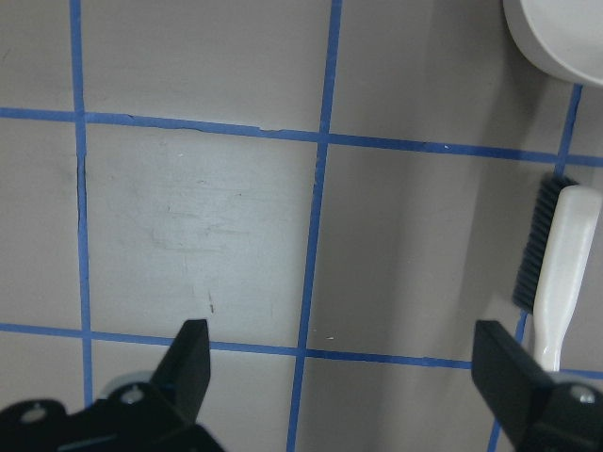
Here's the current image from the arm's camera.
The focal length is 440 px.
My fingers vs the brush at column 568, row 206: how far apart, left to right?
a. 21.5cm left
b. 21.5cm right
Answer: b
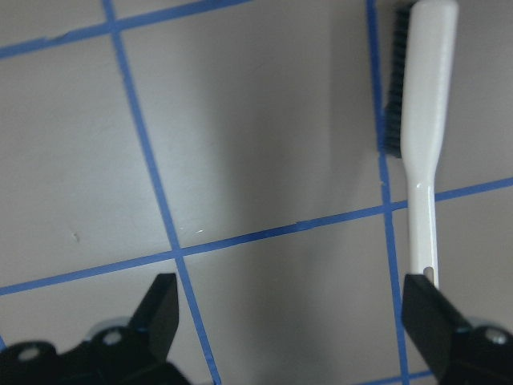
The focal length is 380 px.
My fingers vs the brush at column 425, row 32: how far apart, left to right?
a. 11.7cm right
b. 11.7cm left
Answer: a
